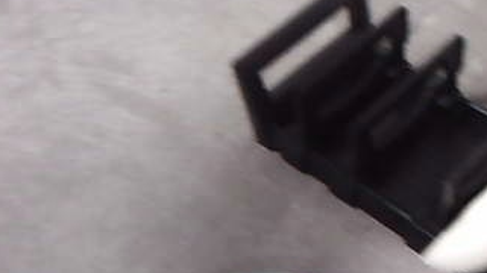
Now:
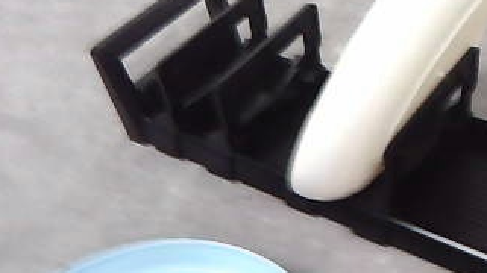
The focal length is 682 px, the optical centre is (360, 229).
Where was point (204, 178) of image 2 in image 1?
[326, 198]
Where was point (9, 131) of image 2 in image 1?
[142, 113]
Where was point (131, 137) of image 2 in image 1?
[259, 140]
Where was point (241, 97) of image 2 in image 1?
[375, 129]
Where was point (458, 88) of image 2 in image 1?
out of view
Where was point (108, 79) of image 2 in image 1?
[245, 90]
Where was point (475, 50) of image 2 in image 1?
out of view
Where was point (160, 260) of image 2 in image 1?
out of view
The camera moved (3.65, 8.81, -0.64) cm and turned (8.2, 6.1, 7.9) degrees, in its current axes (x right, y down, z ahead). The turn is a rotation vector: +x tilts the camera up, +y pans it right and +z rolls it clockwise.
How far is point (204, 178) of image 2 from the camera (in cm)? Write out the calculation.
Match in image 1: (326, 198)
Lens distortion: small
With the camera's turn undone = (326, 198) rotated by (-8.2, -6.1, -7.9) degrees = (255, 306)
Shift in y = 306 - 178 = 128 px
Pixels from centre = 306 - 229 = 77 px
Depth = (focal length * move down - pixels from centre * move ahead) / shift = (682 * 8.81 - 77 * (-0.64)) / 128 = (6008.42 - (-49.28)) / 128 = 6057.7 / 128 = 47.3 cm
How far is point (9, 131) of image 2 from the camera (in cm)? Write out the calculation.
Match in image 1: (142, 113)
Lens distortion: small
With the camera's turn undone = (142, 113) rotated by (-8.2, -6.1, -7.9) degrees = (54, 246)
Shift in y = 246 - 131 = 115 px
Pixels from centre = 246 - 229 = 17 px
Depth = (focal length * move down - pixels from centre * move ahead) / shift = (682 * 8.81 - 17 * (-0.64)) / 115 = (6008.42 - (-10.88)) / 115 = 6019.3 / 115 = 52.3 cm
